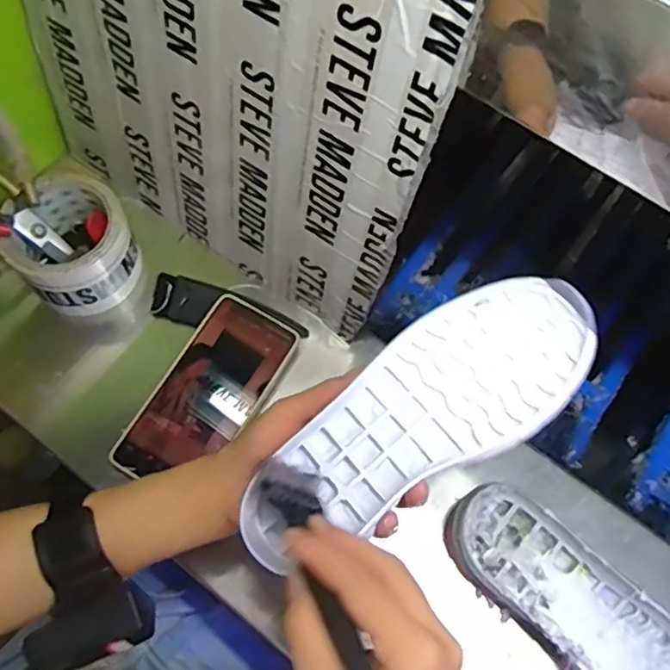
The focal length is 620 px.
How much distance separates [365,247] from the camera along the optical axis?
0.43 meters

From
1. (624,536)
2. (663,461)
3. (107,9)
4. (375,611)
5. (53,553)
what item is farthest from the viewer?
(663,461)

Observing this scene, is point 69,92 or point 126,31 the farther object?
point 69,92

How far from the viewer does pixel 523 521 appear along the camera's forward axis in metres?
0.47

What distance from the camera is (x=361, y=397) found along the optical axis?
0.37 meters

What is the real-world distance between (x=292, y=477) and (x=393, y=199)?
0.18m

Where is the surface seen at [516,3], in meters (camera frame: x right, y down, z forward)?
(0.171, -0.313, 0.581)

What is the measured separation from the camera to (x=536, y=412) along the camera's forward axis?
344 millimetres

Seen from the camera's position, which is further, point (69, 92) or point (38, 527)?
point (69, 92)

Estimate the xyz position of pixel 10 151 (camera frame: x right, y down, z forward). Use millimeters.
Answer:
(-255, -145, 484)

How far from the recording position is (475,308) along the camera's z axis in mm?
369

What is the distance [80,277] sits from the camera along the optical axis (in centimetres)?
48.6

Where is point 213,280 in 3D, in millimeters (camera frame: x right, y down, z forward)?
(-112, -50, 563)

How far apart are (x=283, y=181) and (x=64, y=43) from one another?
0.696 feet

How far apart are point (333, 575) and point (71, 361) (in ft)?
1.67

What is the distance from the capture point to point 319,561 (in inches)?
11.71

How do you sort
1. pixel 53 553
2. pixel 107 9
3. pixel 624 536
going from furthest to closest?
pixel 624 536
pixel 107 9
pixel 53 553

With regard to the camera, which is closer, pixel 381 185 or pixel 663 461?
pixel 381 185

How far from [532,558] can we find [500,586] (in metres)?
0.04

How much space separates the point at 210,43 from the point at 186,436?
0.28 meters

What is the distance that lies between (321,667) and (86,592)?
17.7cm

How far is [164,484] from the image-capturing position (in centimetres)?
39.6

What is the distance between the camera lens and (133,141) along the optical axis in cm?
51.0
